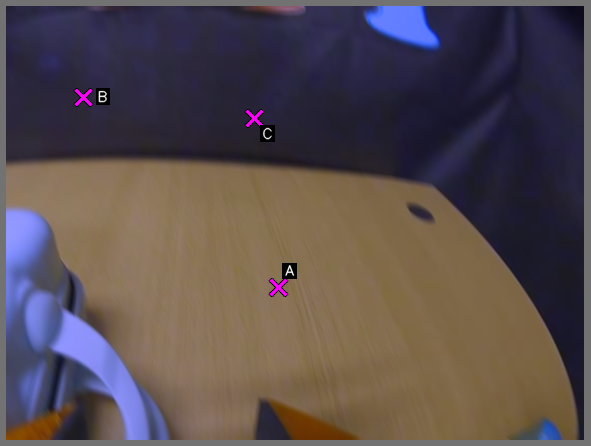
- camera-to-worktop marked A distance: 356 mm
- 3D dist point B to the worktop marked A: 458 mm
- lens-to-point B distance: 439 mm
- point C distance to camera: 558 mm
